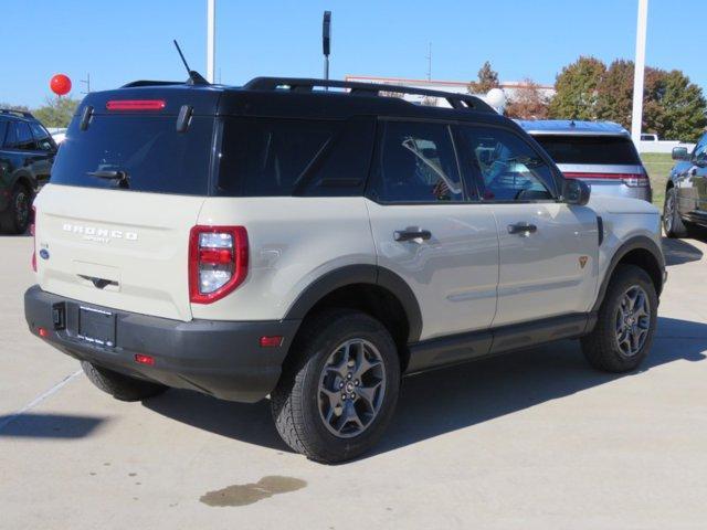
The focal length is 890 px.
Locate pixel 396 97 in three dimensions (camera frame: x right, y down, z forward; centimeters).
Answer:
(24, -96, 511)

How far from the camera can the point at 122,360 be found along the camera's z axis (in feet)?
14.3

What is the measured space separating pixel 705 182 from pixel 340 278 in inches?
394

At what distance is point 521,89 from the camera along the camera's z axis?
72.5m

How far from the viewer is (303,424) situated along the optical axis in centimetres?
442

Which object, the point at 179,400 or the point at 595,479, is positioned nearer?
the point at 595,479

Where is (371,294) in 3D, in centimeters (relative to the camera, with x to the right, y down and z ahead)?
(10, 16, 480)

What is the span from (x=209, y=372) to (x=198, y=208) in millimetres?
767

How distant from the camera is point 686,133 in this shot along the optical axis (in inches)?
3093

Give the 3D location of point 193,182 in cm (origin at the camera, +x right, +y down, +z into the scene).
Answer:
(-76, -39, 421)

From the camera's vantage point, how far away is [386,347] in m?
4.74

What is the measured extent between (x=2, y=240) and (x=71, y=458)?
9642mm

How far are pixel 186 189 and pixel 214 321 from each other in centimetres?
66

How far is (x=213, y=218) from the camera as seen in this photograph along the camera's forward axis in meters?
4.04

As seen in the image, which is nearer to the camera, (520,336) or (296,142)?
(296,142)

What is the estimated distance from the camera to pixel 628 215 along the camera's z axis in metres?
6.38

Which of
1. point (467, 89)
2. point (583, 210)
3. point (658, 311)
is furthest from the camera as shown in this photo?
point (467, 89)

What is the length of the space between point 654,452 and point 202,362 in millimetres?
2566

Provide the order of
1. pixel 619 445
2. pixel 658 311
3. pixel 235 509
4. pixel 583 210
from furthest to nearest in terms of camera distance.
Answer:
1. pixel 658 311
2. pixel 583 210
3. pixel 619 445
4. pixel 235 509

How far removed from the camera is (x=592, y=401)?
5.88m

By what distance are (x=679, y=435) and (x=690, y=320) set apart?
142 inches

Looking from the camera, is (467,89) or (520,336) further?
(467,89)

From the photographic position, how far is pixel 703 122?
259 ft
